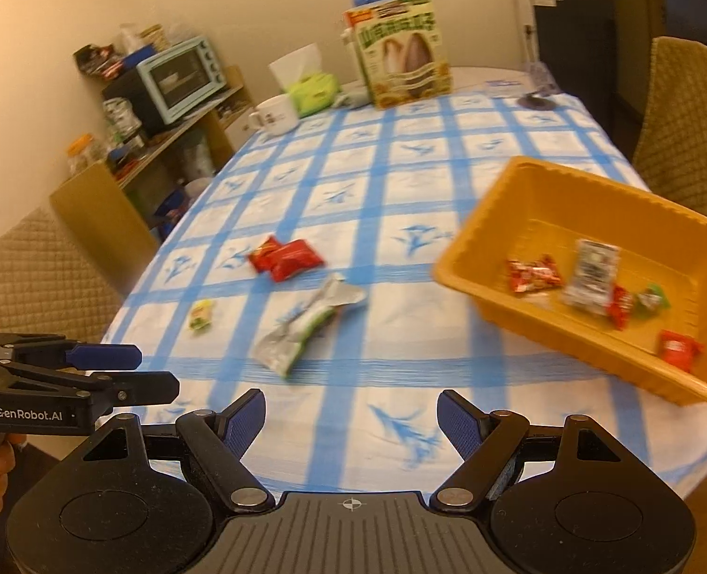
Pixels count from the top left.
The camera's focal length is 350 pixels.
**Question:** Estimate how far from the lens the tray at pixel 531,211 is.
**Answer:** 35.8 cm.

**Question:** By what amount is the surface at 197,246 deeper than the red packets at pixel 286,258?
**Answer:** 13.9 cm.

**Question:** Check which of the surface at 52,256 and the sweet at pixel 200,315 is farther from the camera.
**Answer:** The surface at 52,256.

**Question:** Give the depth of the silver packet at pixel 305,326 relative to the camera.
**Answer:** 31.7 cm.

